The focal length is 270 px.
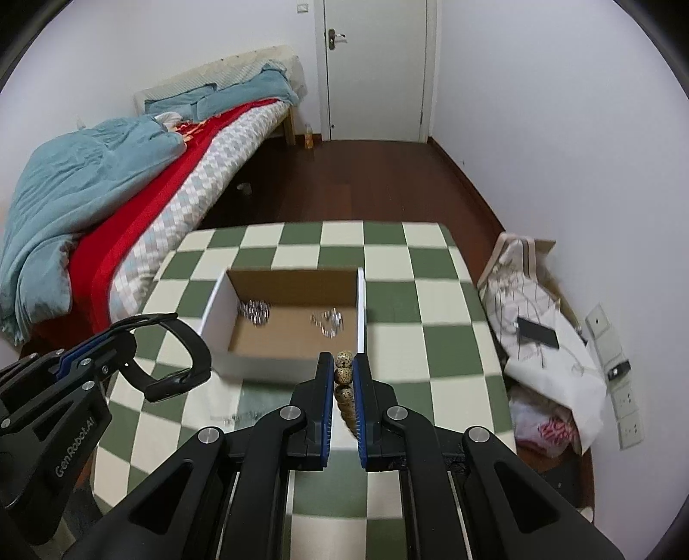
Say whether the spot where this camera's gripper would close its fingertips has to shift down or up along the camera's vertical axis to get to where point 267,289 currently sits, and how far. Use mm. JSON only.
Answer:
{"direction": "up", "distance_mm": 41}

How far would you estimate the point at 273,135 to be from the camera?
1.93 m

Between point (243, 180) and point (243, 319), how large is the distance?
1515mm

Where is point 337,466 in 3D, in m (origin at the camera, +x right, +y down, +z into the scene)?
(-0.005, 0.174, 0.225)

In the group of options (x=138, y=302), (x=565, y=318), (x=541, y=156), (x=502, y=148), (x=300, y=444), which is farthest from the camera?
(x=502, y=148)

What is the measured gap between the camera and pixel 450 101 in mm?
1366

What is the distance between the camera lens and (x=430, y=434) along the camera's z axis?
0.203ft

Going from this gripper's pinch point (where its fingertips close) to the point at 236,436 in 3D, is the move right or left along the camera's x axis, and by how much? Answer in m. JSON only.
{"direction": "left", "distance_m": 0.032}

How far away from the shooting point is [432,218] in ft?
3.99

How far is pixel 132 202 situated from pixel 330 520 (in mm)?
793

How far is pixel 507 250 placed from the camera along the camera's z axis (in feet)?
2.07

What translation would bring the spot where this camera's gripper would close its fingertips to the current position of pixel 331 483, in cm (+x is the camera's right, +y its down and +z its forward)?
(-1.2, 15.1, 8.4)

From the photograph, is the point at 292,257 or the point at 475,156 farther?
the point at 475,156

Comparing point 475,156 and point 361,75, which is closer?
point 475,156

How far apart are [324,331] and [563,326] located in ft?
2.31

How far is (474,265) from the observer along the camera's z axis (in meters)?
1.01

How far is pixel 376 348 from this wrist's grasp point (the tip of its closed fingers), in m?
0.19

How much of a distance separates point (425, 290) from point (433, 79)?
2.11 metres

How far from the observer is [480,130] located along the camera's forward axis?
1.10 metres

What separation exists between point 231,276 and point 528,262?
797mm

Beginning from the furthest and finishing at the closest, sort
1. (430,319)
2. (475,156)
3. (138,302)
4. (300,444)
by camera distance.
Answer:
(475,156)
(138,302)
(430,319)
(300,444)

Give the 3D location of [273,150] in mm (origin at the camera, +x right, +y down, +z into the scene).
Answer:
(-566, -1170, 1905)

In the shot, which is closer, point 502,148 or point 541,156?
point 541,156

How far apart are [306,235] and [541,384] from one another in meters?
0.60

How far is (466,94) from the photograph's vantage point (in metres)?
1.13

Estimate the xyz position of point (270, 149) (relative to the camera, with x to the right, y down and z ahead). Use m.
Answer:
(-0.602, -1.192, 1.919)

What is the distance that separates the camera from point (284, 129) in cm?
184.4
